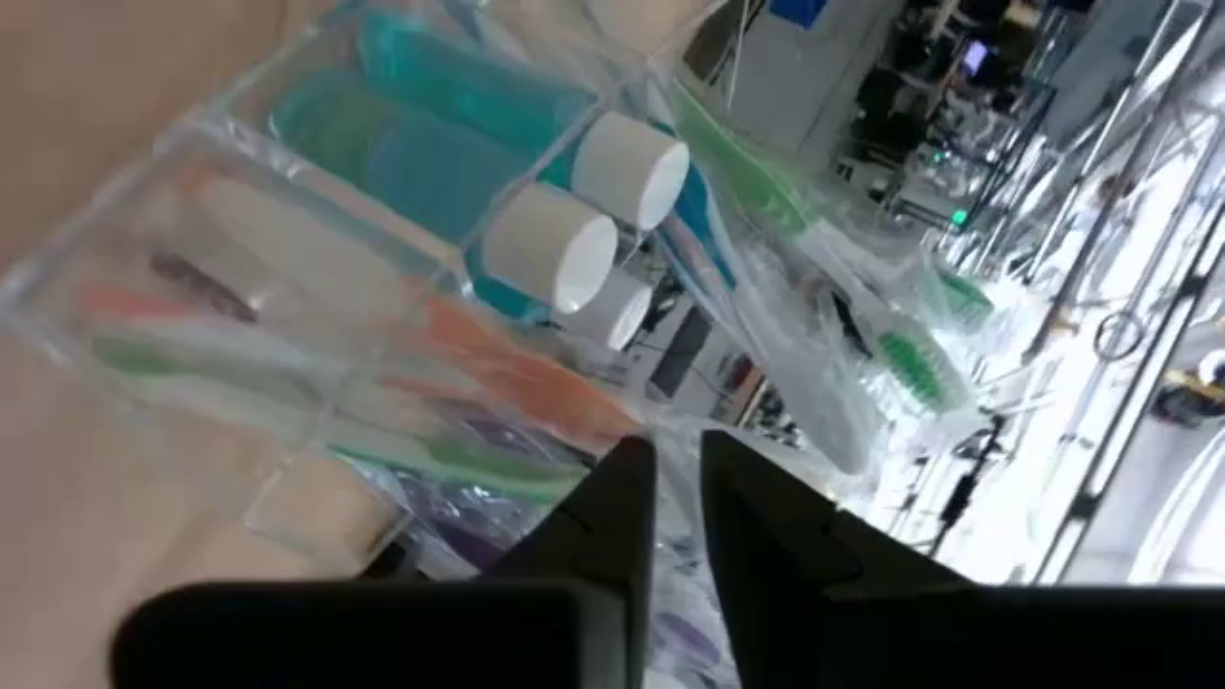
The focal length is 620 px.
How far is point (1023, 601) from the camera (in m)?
0.03
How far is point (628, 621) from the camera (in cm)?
5.5
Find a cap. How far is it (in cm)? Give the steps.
Location: (632, 161)
Edges: (578, 144), (678, 194)
Apparent size = √((678 - 578)² + (194 - 144)²) = 112 px
Physical size ≈ 2.7 cm
Depth = focal length · physical size / apparent size = 620 · 2.7 / 112 = 14.9 cm
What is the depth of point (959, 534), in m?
2.78
